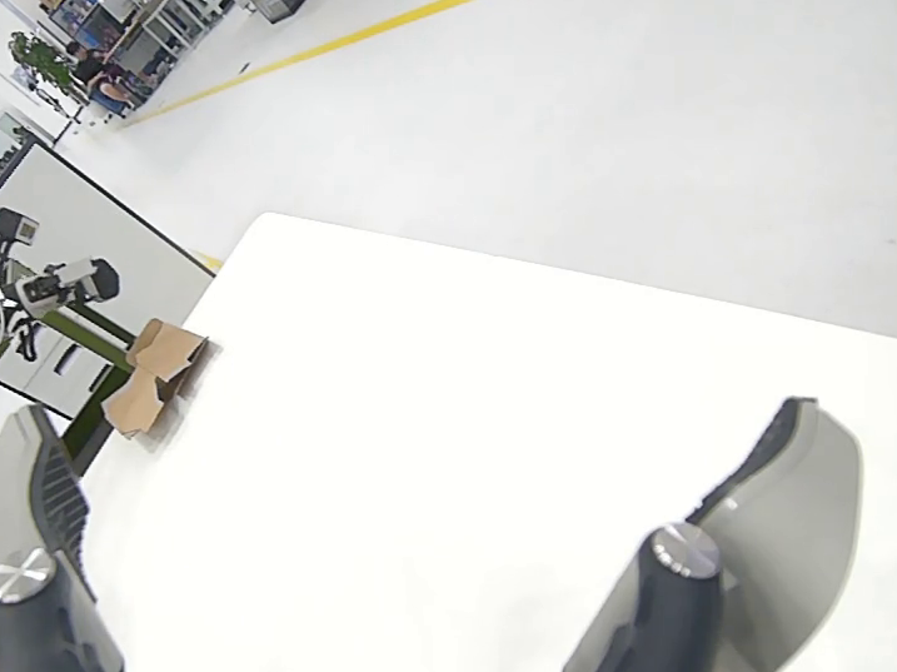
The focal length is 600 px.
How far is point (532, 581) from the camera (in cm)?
31.0
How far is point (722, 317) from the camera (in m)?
0.31
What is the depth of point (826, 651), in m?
0.21
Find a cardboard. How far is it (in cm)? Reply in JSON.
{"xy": [163, 352], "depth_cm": 74.3}
